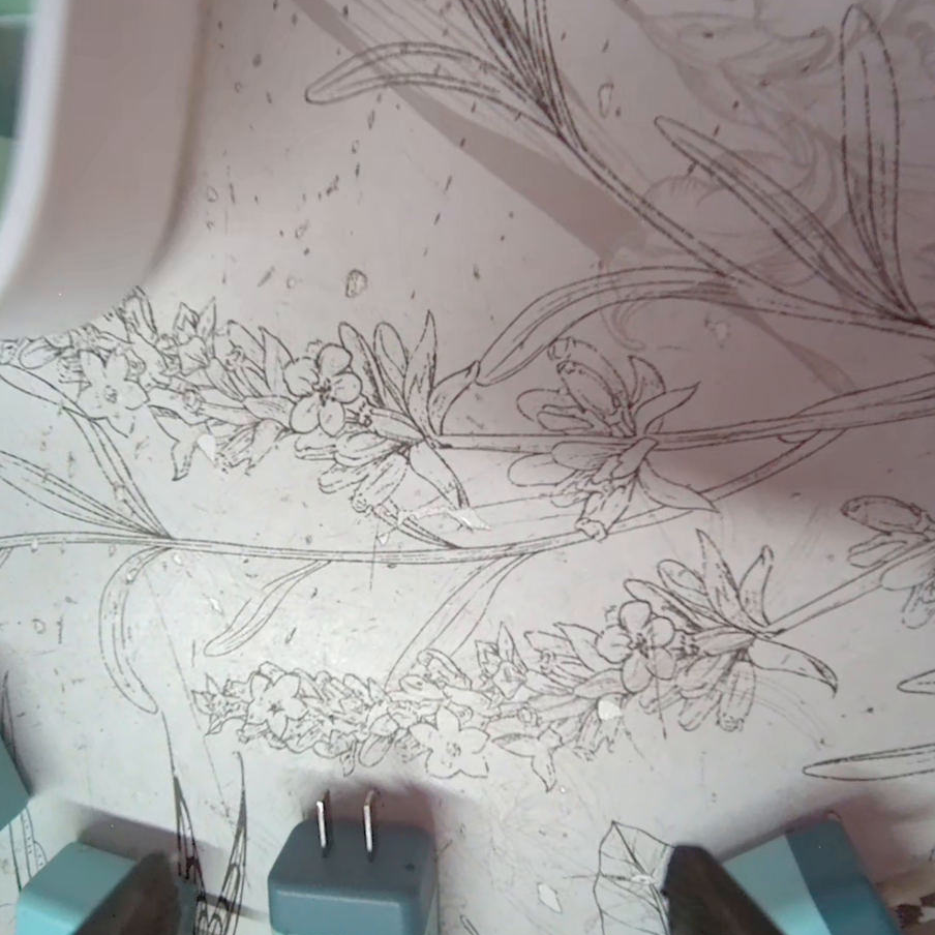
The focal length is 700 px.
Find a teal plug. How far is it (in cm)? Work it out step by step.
Pixel: (352, 885)
Edges: (270, 922), (436, 918)
Apparent span = sqrt((436 - 270)^2 + (922 - 918)^2) = 166 px
True span: about 4.3 cm
Depth = focal length * true span / apparent span = 700 * 4.3 / 166 = 18.1 cm
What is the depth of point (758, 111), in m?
0.152
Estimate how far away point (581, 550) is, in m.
0.176
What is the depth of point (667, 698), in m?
0.179
